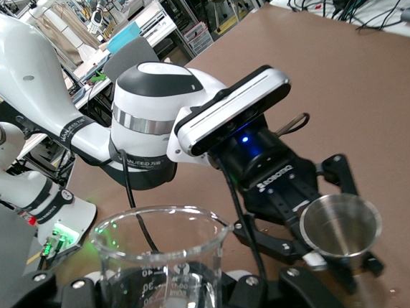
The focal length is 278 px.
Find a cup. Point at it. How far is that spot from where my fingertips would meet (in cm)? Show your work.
Where the fingertips would meet: at (172, 253), depth ≈ 16.4 cm
Cup: at (157, 262), depth ≈ 9.6 cm
Ahead = object depth - fingertip depth = 9.6 - 16.4 = -6.8 cm
Right of the fingertips ≈ -0.1 cm
Down from the fingertips ≈ -2.1 cm
Total distance = √(ahead² + right² + down²) = √((-6.8)² + (-0.1)² + (-2.1)²) = 7.1 cm
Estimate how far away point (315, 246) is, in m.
0.226
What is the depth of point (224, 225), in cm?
12.8
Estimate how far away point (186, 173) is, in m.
0.762
